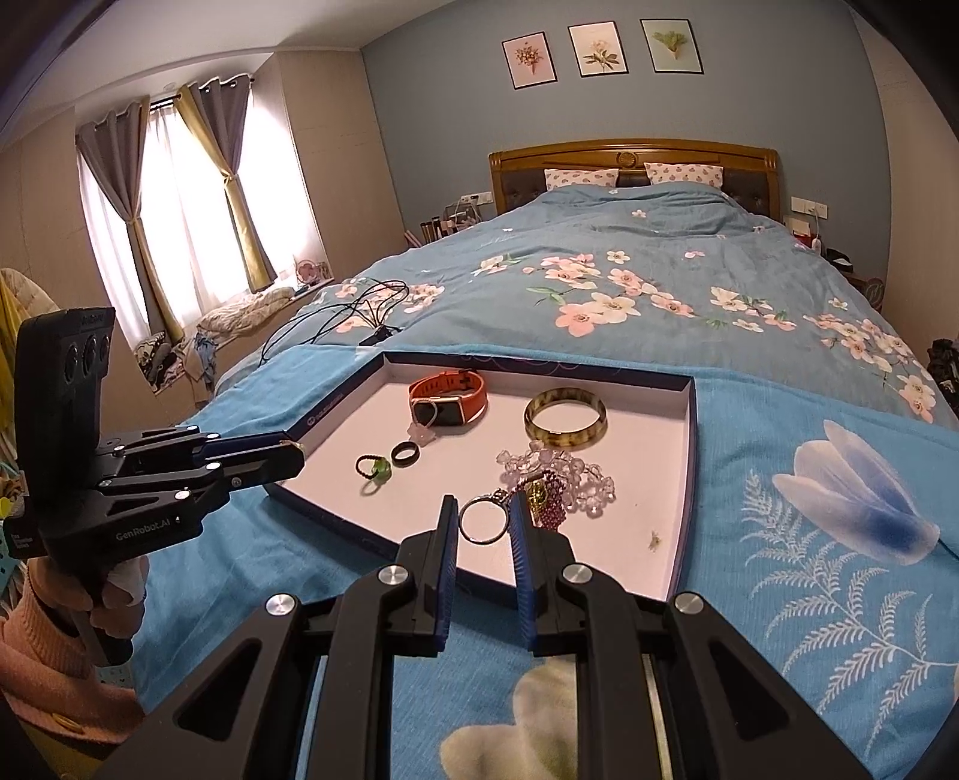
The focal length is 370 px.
[request] Give me the depth of the blue cloth @ (258,548). In centimetres, please.
[reply] approximately 22.2 centimeters
[request] Is the orange watch @ (434,404)'s width bigger than 3.5 centimeters?
[reply] yes
[request] If you measured straight from the blue cloth @ (258,548) to the orange watch @ (434,404) with a ruler, what would you get? In centimetres, please.
[reply] approximately 17.7 centimeters
[request] When you look at this picture and think about how far things are from the camera, which would you say is nearer, the orange watch @ (434,404) or the jewelry tray @ (647,448)?
[reply] the jewelry tray
